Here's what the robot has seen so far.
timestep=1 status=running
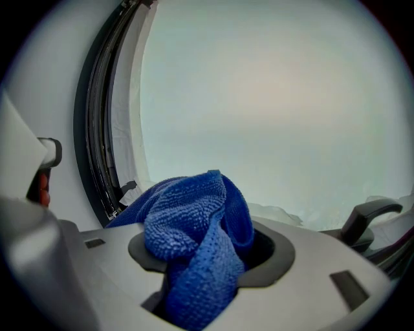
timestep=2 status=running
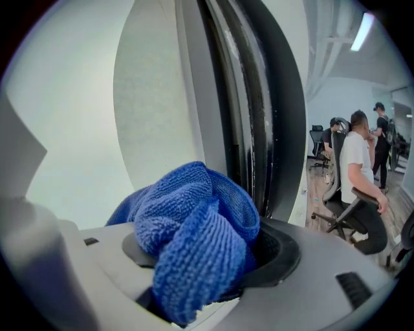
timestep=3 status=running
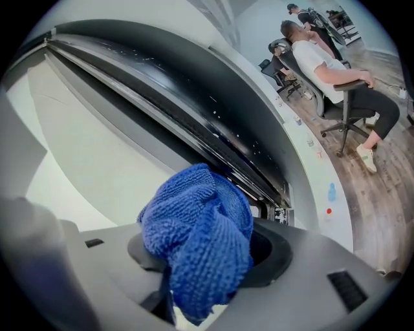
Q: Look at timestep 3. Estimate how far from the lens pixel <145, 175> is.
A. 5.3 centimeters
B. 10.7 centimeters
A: B. 10.7 centimeters
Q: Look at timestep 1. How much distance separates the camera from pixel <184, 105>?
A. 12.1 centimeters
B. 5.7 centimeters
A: A. 12.1 centimeters
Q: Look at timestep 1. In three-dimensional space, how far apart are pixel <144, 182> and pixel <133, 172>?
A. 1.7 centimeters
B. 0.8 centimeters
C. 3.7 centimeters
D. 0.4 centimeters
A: C. 3.7 centimeters
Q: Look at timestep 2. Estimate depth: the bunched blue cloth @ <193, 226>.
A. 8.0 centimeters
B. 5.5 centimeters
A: B. 5.5 centimeters
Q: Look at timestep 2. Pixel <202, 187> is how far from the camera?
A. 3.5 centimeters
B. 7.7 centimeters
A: B. 7.7 centimeters
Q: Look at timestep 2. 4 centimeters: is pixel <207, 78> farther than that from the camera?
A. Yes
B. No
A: A. Yes
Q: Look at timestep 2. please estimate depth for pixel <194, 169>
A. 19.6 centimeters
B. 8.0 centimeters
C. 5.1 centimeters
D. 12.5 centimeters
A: B. 8.0 centimeters
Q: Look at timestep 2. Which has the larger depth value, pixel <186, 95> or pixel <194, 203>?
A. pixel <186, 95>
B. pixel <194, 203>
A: A. pixel <186, 95>
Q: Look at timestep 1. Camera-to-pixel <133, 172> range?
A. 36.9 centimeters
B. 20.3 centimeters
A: B. 20.3 centimeters
